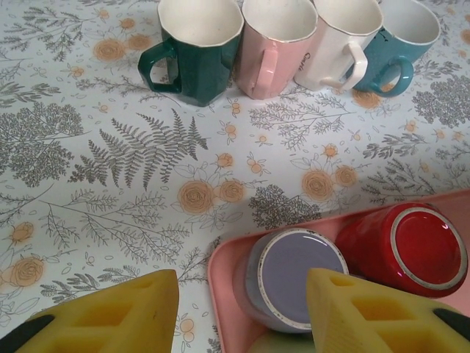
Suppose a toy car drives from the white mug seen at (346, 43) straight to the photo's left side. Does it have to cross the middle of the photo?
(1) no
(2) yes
2
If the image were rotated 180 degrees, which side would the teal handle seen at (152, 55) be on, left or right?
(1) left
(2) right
2
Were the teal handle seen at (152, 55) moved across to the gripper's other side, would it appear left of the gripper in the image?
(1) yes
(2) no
2
